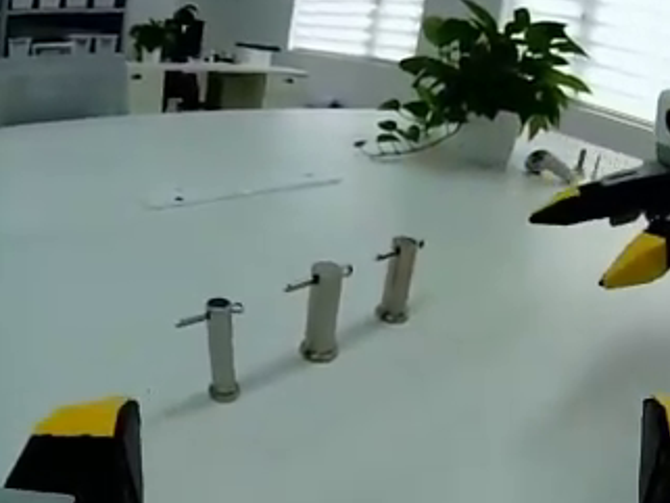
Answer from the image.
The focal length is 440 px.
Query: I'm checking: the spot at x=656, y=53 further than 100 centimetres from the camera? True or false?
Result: True
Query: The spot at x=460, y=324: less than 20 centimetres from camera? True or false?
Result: False
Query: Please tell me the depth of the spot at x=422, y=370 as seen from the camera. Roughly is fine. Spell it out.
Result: Twenty-eight centimetres
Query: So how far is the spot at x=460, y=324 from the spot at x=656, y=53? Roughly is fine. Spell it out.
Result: Two hundred thirty-seven centimetres
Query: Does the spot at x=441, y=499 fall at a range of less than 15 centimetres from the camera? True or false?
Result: False
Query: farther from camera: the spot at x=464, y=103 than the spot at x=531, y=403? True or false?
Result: True
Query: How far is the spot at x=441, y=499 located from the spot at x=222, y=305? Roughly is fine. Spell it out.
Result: Fifteen centimetres
